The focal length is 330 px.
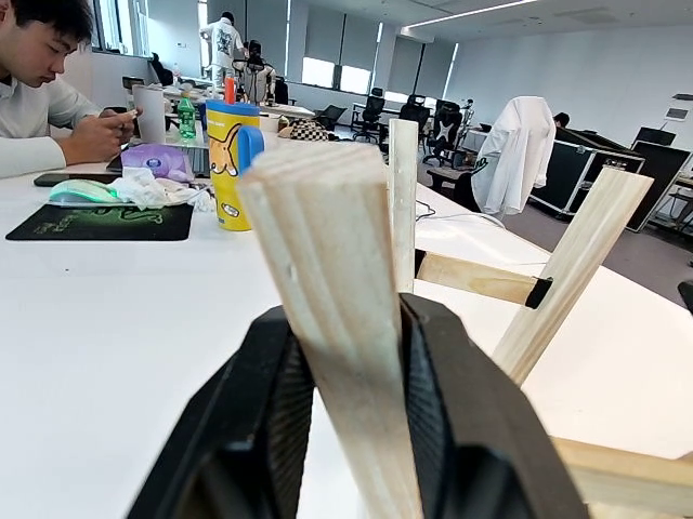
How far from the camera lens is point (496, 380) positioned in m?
0.061

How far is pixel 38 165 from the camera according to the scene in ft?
2.364

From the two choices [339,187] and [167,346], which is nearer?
[339,187]

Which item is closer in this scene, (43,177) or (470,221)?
(43,177)

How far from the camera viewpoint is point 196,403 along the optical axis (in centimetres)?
6.1

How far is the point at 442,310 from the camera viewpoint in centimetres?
7.7

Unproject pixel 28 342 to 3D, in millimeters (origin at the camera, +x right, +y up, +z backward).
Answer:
(-314, -56, -314)

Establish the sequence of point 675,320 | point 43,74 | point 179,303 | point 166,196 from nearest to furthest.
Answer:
1. point 179,303
2. point 675,320
3. point 166,196
4. point 43,74

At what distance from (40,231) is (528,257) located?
0.893 metres

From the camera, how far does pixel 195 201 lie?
0.694m

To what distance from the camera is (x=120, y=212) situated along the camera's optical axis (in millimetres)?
608

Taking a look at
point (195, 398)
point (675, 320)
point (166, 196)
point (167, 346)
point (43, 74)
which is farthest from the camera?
point (43, 74)

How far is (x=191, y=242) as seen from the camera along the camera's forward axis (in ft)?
1.812

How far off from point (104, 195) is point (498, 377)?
75.7 centimetres

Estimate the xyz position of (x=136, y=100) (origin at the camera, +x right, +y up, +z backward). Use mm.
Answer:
(-690, 586, -1045)

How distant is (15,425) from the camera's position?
0.242 meters

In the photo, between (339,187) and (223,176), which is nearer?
(339,187)

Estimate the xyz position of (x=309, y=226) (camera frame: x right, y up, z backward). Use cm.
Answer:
(-0.9, 1.2, -6.6)

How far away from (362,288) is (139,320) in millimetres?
384

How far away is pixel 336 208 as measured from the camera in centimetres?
6.4

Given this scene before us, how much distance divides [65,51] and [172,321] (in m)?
0.922

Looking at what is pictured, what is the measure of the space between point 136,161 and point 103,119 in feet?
0.993

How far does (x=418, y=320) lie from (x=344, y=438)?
43 millimetres
